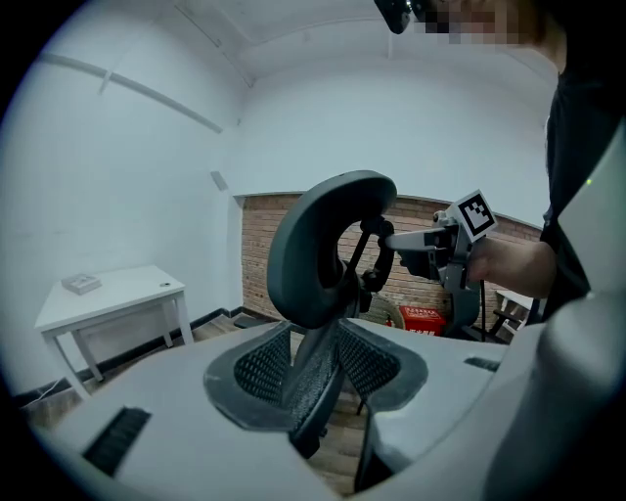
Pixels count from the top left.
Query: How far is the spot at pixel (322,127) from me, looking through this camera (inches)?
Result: 43.4 inches.
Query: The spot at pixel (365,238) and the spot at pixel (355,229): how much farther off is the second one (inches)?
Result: 40.8 inches.
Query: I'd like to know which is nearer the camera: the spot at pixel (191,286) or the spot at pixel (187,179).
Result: The spot at pixel (187,179).
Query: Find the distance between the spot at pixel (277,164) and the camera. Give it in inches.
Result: 49.9 inches.
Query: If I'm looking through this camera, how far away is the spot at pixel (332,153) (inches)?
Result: 43.7 inches.
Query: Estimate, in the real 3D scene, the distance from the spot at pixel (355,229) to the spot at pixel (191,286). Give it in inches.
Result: 67.2 inches.
